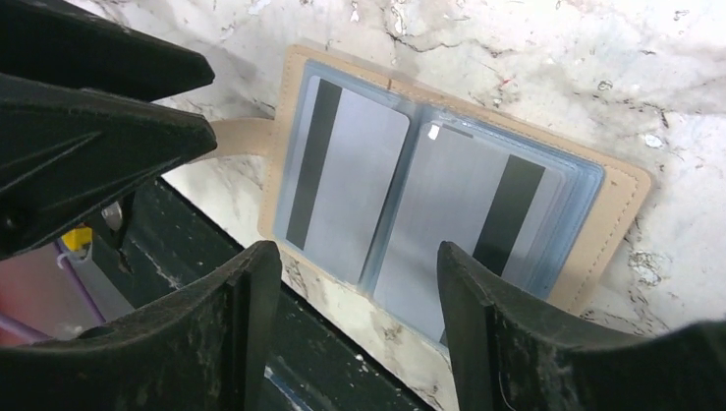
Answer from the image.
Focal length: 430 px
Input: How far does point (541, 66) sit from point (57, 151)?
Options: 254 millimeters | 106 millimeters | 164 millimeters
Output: 164 millimeters
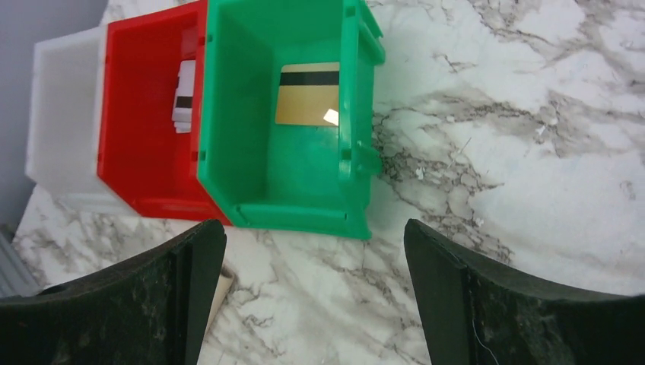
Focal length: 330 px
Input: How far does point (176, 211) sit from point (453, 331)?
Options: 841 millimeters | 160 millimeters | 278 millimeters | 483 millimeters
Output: 278 millimeters
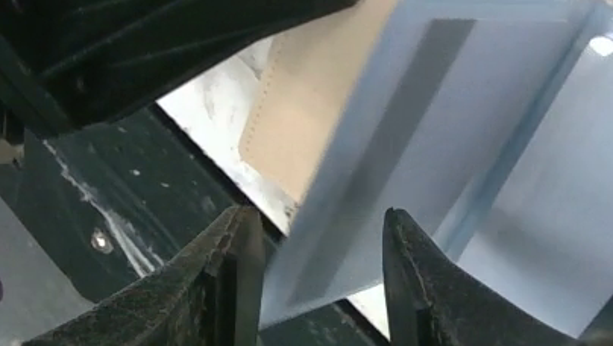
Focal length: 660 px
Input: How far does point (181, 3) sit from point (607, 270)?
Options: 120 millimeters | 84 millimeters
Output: 120 millimeters
